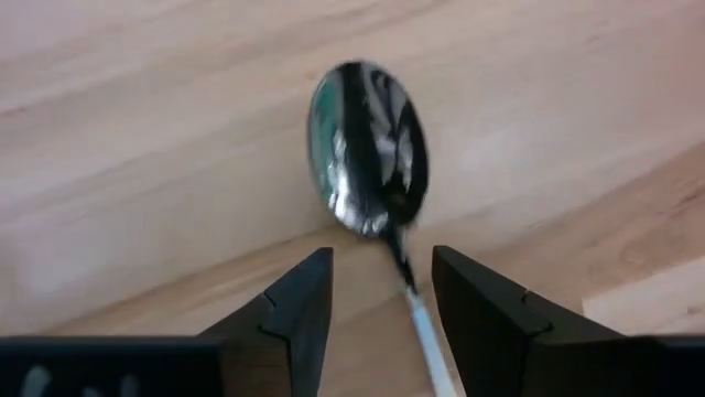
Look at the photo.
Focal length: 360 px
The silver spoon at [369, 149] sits 4 centimeters from the gripper's fingertips.
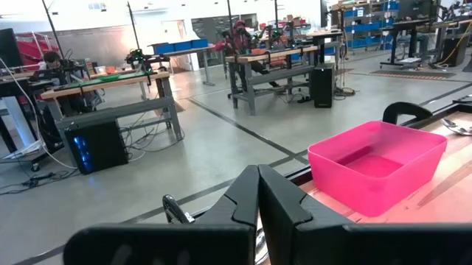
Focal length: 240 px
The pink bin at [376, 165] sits 40 centimeters from the gripper's fingertips.
